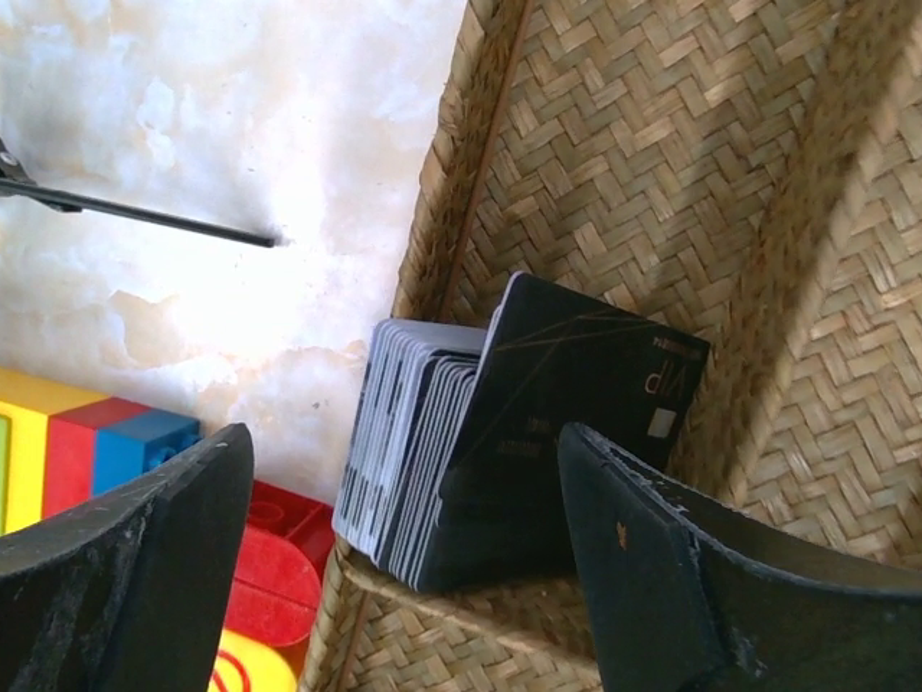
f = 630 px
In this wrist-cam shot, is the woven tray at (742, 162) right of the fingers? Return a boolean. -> True
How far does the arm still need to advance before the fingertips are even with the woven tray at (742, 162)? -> About 0.074 m
